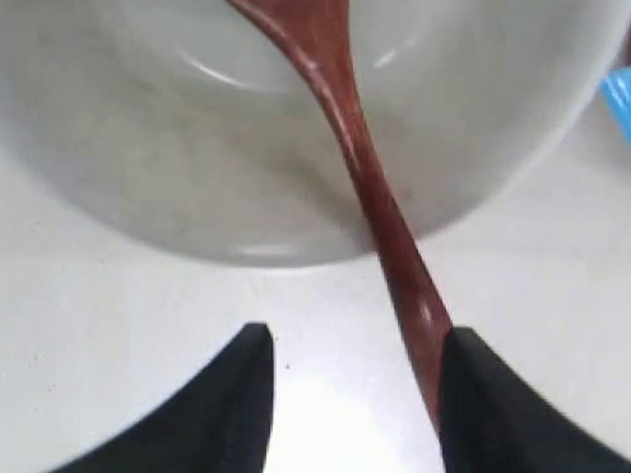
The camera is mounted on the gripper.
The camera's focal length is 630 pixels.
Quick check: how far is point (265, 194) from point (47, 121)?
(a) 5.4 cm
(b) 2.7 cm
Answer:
(a)
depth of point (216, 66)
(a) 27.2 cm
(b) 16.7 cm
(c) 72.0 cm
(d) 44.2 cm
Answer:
(b)
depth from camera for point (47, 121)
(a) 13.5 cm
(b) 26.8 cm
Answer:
(a)
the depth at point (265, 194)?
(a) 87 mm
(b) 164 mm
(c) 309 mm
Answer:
(b)
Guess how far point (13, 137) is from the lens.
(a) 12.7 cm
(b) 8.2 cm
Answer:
(a)
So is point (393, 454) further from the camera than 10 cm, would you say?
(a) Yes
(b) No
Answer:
(a)
